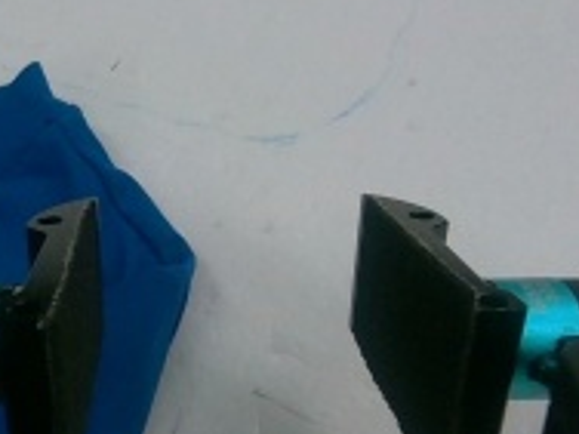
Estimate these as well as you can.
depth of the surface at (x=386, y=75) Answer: 0.199 meters
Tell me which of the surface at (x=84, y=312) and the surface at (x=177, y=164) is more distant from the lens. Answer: the surface at (x=177, y=164)
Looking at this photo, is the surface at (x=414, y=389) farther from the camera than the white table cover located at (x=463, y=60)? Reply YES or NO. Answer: NO
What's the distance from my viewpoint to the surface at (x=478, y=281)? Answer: 0.084 meters
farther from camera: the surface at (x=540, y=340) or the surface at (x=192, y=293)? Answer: the surface at (x=192, y=293)
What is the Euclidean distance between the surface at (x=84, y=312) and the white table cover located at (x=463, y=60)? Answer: 0.146 meters
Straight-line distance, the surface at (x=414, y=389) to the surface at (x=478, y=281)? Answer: 0.020 meters
